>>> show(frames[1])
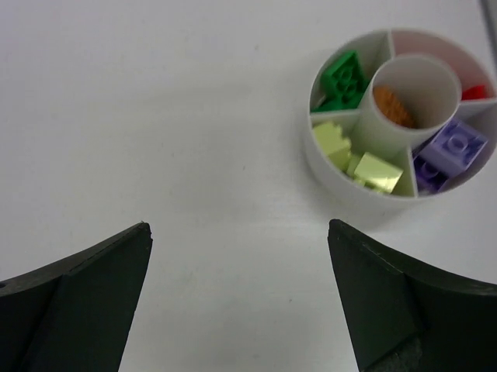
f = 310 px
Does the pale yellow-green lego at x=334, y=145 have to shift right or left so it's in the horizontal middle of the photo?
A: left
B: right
A
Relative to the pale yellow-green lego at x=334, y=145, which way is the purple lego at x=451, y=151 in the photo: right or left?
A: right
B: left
A
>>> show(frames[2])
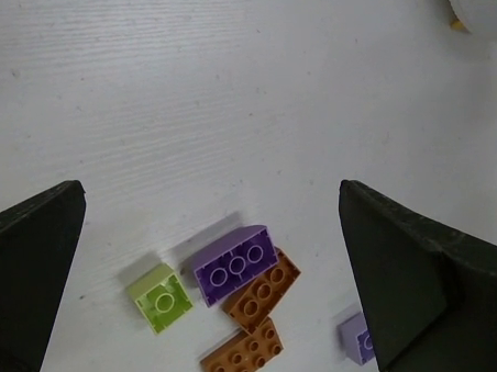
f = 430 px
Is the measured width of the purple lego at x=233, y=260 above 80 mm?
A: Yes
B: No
B
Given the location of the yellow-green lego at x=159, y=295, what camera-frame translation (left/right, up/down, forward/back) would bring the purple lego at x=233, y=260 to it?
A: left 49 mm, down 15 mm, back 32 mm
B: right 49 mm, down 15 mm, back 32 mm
A
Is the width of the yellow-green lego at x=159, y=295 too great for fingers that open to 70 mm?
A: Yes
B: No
B
